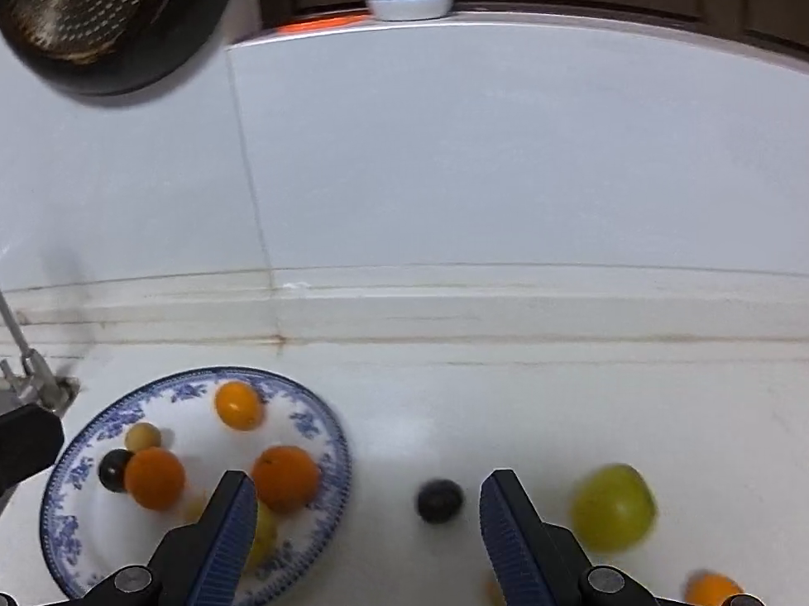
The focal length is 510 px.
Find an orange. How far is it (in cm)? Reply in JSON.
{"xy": [284, 474], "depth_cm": 28.5}
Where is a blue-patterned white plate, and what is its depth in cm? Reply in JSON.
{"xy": [96, 531], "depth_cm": 28.9}
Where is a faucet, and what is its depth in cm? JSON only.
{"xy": [40, 388], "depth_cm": 40.2}
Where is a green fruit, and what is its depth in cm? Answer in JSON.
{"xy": [615, 508], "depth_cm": 23.2}
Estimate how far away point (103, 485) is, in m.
0.308
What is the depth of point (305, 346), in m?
0.437
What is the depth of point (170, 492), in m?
0.295
